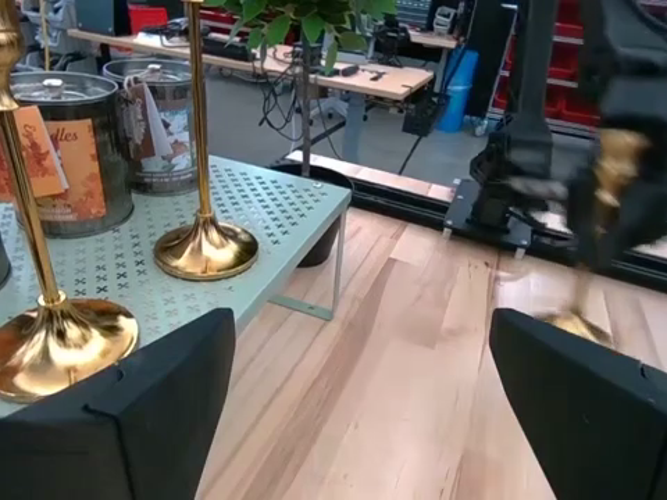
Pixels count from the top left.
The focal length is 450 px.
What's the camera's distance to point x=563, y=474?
Approximately 81 mm.

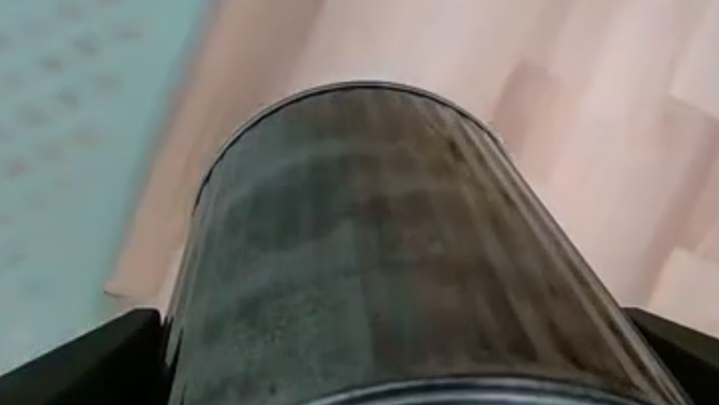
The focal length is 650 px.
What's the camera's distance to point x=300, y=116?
Approximately 121 mm.

